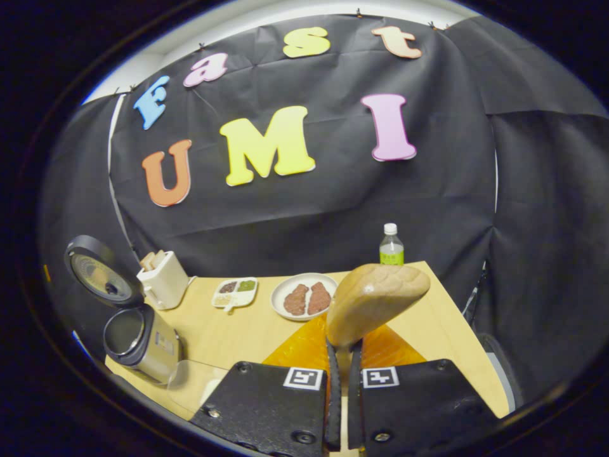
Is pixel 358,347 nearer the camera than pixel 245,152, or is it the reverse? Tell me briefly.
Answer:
Of the two, pixel 358,347 and pixel 245,152, the one nearest the camera is pixel 358,347.
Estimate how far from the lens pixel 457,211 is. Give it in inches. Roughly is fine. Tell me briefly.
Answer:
The distance between the lens and pixel 457,211 is 25 inches.
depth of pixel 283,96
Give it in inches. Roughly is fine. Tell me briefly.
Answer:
The depth of pixel 283,96 is 25 inches.
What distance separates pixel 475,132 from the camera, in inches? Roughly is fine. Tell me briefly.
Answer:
The distance from the camera to pixel 475,132 is 20 inches.
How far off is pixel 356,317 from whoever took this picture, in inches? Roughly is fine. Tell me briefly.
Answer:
The camera is separated from pixel 356,317 by 3 inches.
